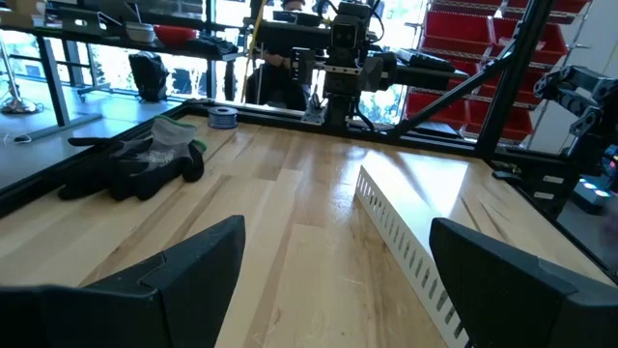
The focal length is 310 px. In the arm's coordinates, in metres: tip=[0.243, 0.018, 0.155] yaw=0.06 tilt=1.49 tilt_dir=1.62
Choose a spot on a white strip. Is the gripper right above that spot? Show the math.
White strip: at (412, 256)
Going straight down, the gripper lands: below the image
Error right in the image ≈ 0.113 m
Error up in the image ≈ 0.180 m
Image right, in the arm's axes = (cos(yaw), sin(yaw)) = (cos(0.06), sin(0.06)) = (0.998, 0.060)
Image up, in the arm's axes = (-sin(yaw), cos(yaw)) = (-0.060, 0.998)
Move = error right × image right + error up × image up = 0.113 × (0.998, 0.060) + 0.180 × (-0.060, 0.998) = (0.102, 0.186) m
Goal = tip + move = (0.243, 0.018) + (0.102, 0.186) = (0.345, 0.204) m
Distance to move = √(0.102² + 0.186²) = 0.212 m
Lined up (within 0.02 m)? 0.212 ≥ 0.02, so no
